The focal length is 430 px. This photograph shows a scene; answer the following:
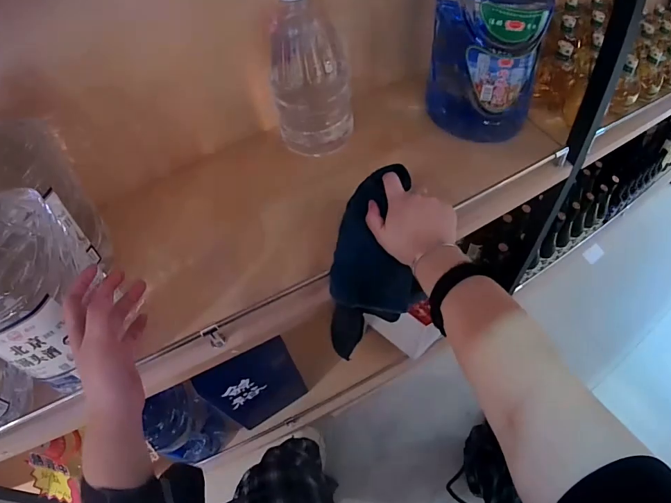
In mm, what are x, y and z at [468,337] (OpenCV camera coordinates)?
(108, 71, 331)

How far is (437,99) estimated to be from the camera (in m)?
0.644

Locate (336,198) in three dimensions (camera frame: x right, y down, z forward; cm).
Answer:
(0.2, -7.5, 60.2)

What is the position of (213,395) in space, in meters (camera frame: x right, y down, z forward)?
(-0.220, 0.259, 0.716)

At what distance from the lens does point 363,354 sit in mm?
1010

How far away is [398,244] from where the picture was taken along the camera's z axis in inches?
18.60

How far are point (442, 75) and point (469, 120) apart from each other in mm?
98

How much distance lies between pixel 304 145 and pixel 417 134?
0.189m

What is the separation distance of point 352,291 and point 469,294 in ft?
0.522

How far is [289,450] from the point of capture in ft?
2.291

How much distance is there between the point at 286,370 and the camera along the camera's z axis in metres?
0.806

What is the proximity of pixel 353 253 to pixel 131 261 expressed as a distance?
0.325 metres

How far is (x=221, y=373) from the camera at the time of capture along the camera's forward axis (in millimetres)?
676

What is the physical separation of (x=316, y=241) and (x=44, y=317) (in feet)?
1.135

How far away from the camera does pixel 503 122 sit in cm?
66.5

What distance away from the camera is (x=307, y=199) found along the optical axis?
1.978 feet

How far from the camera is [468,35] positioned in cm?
50.6

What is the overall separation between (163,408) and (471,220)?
618 millimetres
